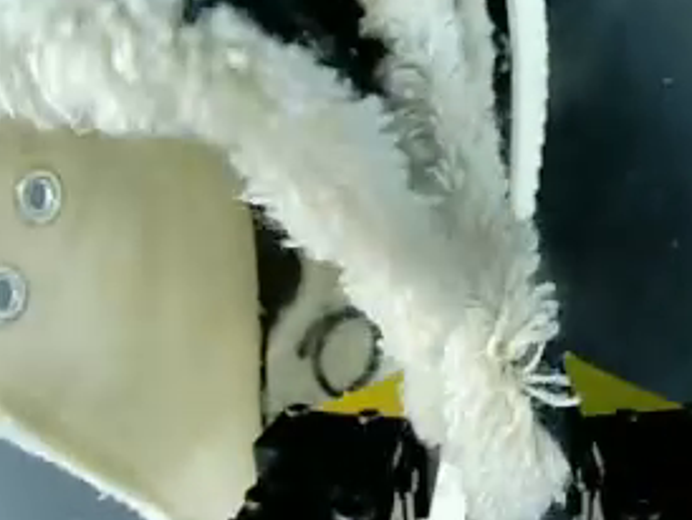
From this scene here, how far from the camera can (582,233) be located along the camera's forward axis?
135mm

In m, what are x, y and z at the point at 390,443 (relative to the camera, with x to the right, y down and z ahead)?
(0.006, 0.030, 0.083)

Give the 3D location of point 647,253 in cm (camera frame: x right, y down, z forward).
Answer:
(8.2, 0.0, 13.0)

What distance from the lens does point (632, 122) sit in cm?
12.9

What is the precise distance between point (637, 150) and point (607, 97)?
0.057 ft

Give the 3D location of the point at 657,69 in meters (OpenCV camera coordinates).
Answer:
(0.087, -0.053, 0.126)

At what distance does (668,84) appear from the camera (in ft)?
0.411

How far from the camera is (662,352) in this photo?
0.131 metres

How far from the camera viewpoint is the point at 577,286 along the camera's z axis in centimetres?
13.6

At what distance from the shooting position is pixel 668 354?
0.130m

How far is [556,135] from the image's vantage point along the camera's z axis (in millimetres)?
135

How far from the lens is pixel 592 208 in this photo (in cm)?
13.4

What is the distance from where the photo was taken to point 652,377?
13.2 centimetres
